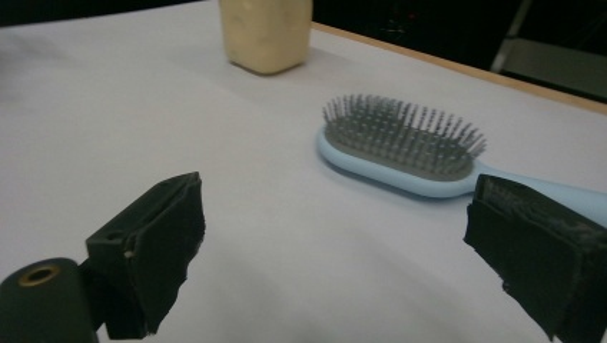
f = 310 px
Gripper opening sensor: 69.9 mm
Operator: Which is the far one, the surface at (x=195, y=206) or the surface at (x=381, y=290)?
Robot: the surface at (x=381, y=290)
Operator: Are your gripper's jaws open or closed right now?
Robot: Open, holding nothing
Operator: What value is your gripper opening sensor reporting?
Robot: My gripper opening sensor reports 69.9 mm.
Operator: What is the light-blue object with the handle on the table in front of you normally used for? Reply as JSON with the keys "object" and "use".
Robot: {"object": "hairbrush", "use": "brushing and detangling hair"}
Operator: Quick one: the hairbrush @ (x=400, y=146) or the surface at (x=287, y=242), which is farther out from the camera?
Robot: the hairbrush @ (x=400, y=146)
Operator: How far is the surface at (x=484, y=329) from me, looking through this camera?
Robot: approximately 147 mm
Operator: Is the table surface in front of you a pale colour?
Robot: Yes, the table surface is pale.
